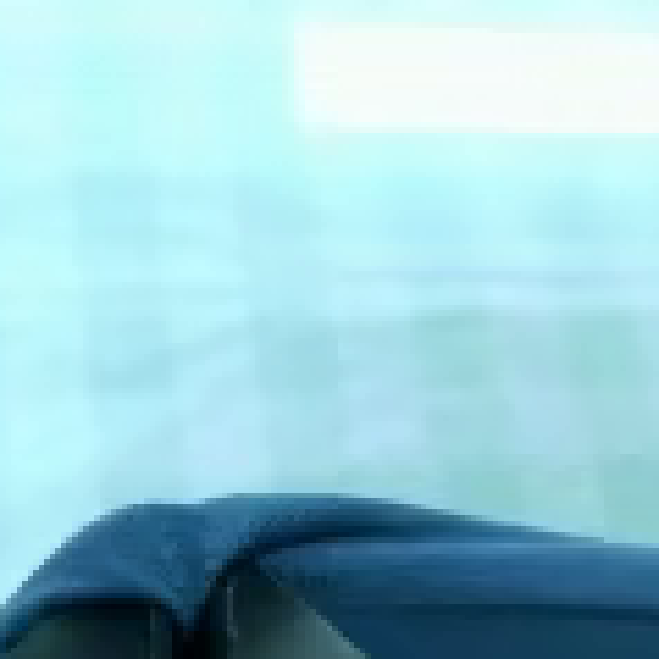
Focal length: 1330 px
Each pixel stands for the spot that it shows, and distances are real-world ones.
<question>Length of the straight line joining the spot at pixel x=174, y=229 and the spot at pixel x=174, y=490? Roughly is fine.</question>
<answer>approx. 13cm</answer>
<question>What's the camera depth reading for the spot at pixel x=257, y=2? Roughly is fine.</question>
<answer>approx. 67cm</answer>
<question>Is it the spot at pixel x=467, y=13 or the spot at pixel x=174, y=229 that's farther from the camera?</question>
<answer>the spot at pixel x=467, y=13</answer>
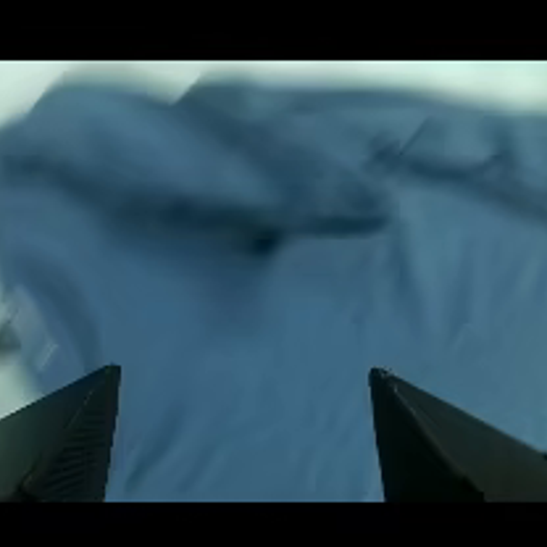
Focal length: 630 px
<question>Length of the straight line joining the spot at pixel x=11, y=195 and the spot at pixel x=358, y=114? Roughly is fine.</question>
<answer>approx. 21cm</answer>
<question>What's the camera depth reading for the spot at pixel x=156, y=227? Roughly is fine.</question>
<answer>approx. 32cm</answer>
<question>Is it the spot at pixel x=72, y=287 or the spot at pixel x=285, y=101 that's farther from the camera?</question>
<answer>the spot at pixel x=285, y=101</answer>
